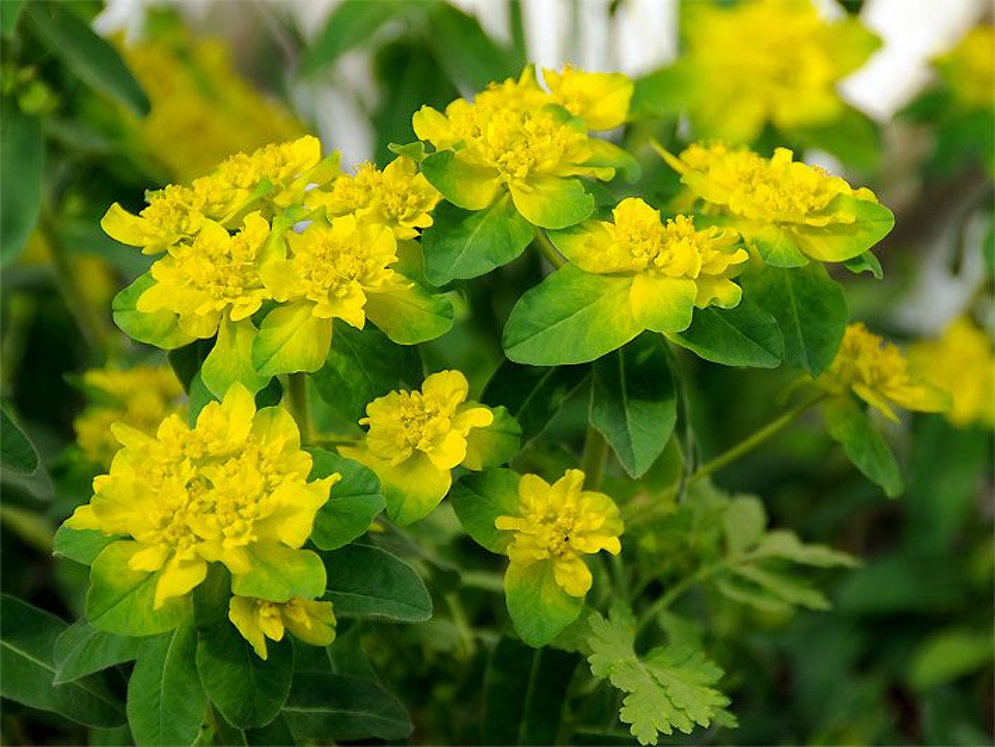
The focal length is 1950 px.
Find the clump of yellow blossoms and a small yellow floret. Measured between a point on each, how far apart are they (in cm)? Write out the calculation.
Clump of yellow blossoms: at (215, 502), depth ≈ 42.7 cm
Small yellow floret: at (562, 527), depth ≈ 46.0 cm
Offset in the image plane ≈ 7.7 cm
Depth offset = 46.0 - 42.7 = 3.3 cm
Distance = √(offset in the image plane² + depth offset²) = √(7.7² + 3.3²) = 8.4 cm
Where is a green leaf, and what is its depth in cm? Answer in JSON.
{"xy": [655, 680], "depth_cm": 46.9}
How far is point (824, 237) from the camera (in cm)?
47.2
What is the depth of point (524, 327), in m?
0.458
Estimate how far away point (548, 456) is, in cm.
51.2
